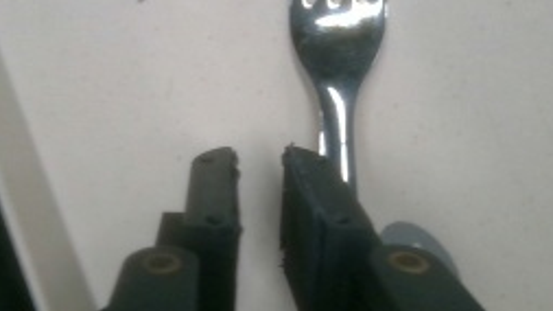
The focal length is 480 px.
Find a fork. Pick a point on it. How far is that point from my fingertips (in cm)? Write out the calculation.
Where the fingertips would meet: pixel (253, 181), depth: about 11.2 cm
Fork: pixel (342, 12), depth: about 12.3 cm
Forward = object depth - fingertip depth = 12.3 - 11.2 = 1.1 cm
Right of the fingertips: about 2.4 cm
Down from the fingertips: about -4.3 cm
Distance = sqrt(forward^2 + right^2 + down^2) = sqrt(1.1^2 + 2.4^2 + (-4.3)^2) = 5.0 cm
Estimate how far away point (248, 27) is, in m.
0.13
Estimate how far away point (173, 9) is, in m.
0.13
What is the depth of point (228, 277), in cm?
7.5
